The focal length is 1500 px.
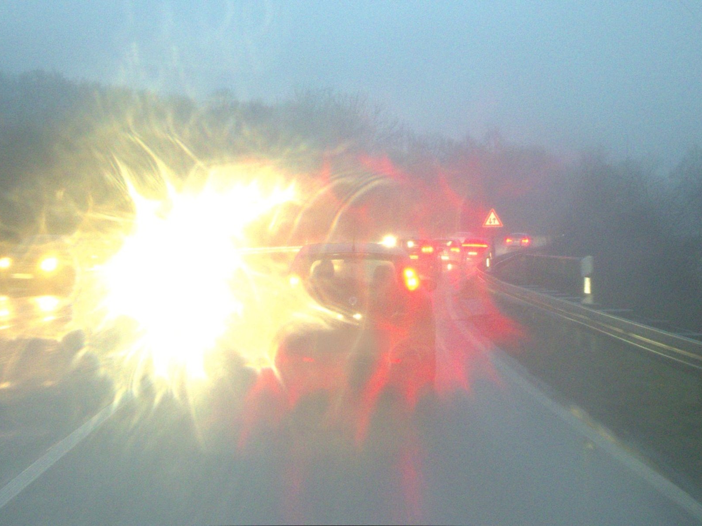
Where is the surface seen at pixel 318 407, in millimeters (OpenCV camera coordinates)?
(-297, 1300, 13614)

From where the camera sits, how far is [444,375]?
13686 mm

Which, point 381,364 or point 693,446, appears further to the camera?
point 381,364

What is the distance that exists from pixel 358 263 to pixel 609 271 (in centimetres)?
453

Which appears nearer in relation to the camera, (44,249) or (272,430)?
(272,430)

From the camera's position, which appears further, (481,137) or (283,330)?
(481,137)

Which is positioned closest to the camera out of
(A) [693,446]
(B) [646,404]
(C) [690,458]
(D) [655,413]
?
(C) [690,458]

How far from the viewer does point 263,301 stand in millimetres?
13675

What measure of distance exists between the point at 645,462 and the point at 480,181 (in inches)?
1987

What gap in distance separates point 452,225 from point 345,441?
155 ft

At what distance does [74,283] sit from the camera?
38.3 meters

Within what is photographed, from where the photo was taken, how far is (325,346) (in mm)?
13722

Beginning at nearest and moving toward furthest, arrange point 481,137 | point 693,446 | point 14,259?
1. point 693,446
2. point 14,259
3. point 481,137

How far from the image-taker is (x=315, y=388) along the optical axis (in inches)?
539

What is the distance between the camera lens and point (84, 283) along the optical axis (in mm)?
38416

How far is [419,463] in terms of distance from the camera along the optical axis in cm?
1367

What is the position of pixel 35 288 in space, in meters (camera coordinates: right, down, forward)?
(-8.02, 0.65, 38.11)

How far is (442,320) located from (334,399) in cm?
122

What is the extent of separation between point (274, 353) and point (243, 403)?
2.22ft

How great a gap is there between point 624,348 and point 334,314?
15.5ft

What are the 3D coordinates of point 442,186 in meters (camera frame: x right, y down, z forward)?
(3.66, -3.05, 60.61)

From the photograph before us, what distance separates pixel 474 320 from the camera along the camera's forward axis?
1370 cm

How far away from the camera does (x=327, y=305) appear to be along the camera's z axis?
13.7m
